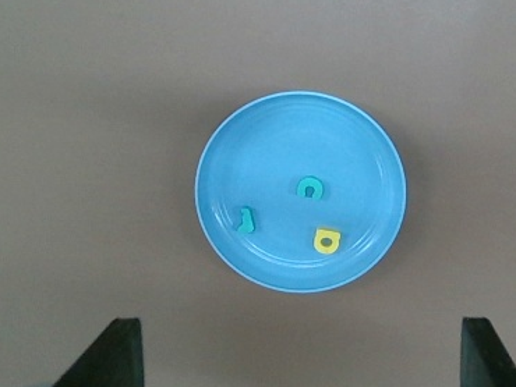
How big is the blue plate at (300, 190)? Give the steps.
Real size ~ 19.8 cm
Edges: (195, 192), (405, 192)
Apparent size = 405 - 195 = 210 px
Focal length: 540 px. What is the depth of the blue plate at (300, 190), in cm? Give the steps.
Distance from the camera = focal length * real size / apparent size = 540 * 19.8 / 210 = 50.9 cm
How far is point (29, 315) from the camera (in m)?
0.56
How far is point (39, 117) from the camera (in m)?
0.52
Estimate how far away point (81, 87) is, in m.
0.52
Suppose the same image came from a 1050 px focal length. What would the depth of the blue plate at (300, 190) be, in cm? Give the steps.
Distance from the camera = focal length * real size / apparent size = 1050 * 19.8 / 210 = 99.0 cm
